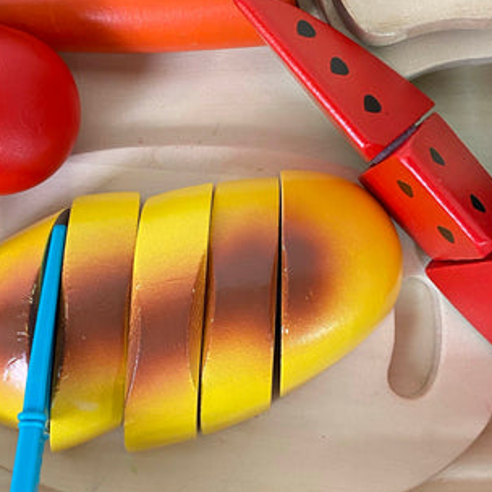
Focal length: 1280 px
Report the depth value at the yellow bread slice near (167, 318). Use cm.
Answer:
approx. 35.6 centimetres
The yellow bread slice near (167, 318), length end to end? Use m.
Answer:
approx. 0.073 metres
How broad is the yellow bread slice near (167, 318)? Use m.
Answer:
approx. 0.019 metres
